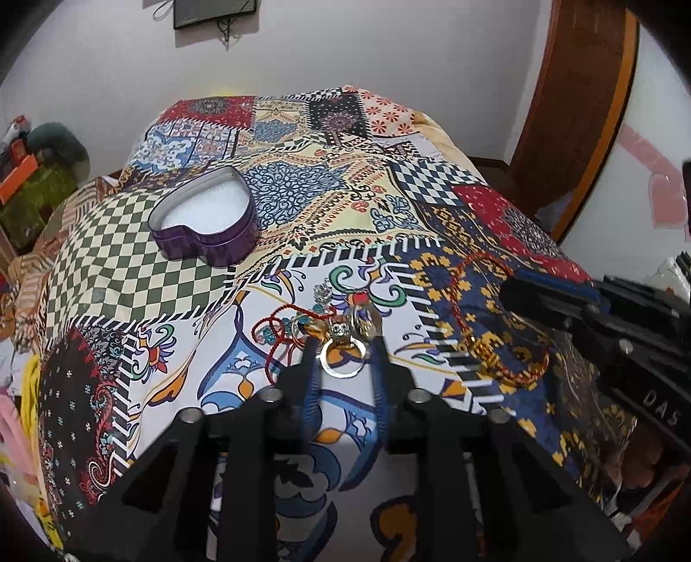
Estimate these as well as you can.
Which one is more in the foreground, pixel (x=231, y=320) or pixel (x=314, y=476)?
Pixel (x=314, y=476) is closer.
From the camera's point of view, which is nearer: pixel (x=260, y=425) or pixel (x=471, y=105)?
I'd say pixel (x=260, y=425).
i need the depth for pixel (x=515, y=408)
Maybe 90 mm.
Estimate depth: pixel (x=422, y=380).
The camera is 112 mm from pixel (x=422, y=380).
Distance of pixel (x=166, y=330) from the lens?
Close to 147 mm.
What distance separates pixel (x=260, y=425) from pixel (x=422, y=380)?
Straight line: 76 mm.
Please estimate how far pixel (x=471, y=105) lies from pixel (x=515, y=408).
Best guess: 1943 mm.
